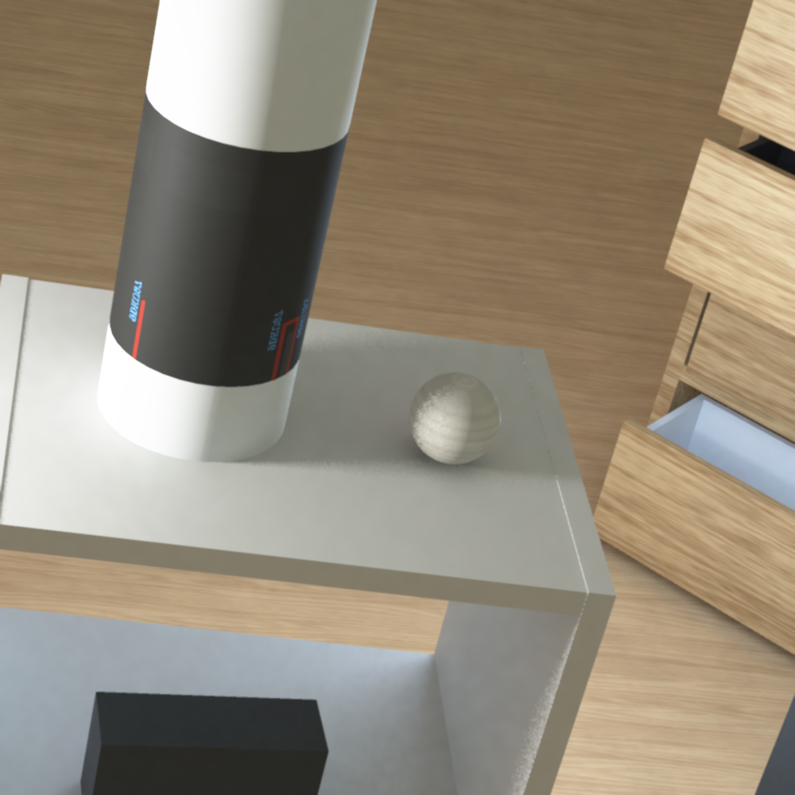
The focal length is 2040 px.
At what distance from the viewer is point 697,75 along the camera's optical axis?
333.8cm

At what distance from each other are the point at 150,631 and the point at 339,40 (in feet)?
1.41

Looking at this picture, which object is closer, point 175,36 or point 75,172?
point 175,36

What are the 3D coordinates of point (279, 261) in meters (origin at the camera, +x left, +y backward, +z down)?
(0.050, -0.869, -0.058)

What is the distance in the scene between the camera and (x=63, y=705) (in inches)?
42.07

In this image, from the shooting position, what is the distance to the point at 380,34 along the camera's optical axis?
3.19 meters

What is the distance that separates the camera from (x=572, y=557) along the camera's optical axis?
2.988ft

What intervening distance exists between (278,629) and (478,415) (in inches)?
37.91

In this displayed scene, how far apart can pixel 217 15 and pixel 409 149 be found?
6.699 ft

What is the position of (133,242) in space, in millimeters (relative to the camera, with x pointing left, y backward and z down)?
(114, -881, -67)

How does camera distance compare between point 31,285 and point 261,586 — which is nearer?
point 31,285

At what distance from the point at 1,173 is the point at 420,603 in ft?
2.97

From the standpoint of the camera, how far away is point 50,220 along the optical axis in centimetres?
244.0

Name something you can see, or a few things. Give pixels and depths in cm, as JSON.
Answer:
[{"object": "block", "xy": [203, 746], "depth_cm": 97.6}]

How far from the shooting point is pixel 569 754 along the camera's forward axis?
179.6 cm

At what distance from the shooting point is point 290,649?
114.9 centimetres

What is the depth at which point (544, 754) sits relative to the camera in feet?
3.08
